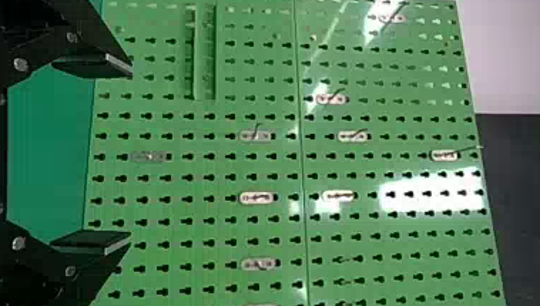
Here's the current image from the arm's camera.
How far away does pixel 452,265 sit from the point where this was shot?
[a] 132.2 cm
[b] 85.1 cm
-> b
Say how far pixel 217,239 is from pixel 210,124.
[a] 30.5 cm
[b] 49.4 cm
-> a
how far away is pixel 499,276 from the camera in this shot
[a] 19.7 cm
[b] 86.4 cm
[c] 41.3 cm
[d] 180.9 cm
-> b
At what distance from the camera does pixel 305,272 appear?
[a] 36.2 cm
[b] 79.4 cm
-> b
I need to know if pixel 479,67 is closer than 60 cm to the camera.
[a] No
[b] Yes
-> a
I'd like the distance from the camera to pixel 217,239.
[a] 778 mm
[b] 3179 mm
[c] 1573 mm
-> a
